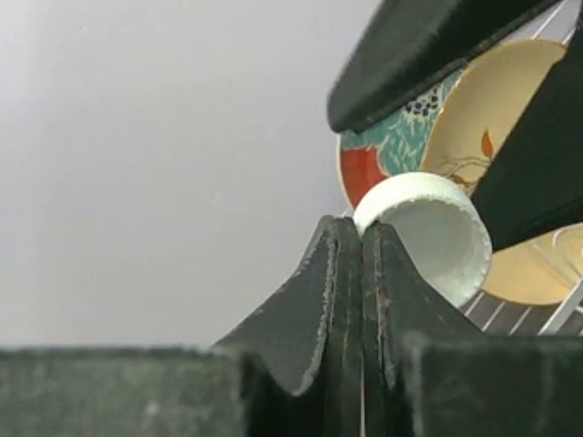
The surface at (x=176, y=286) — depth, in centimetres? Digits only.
66.6

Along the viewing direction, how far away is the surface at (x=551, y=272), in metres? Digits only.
0.508

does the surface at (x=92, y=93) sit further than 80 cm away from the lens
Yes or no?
no

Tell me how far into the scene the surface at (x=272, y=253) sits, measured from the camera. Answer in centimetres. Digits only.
69.8

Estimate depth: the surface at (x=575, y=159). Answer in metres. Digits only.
0.171

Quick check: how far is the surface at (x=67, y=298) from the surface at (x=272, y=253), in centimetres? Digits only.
19.2

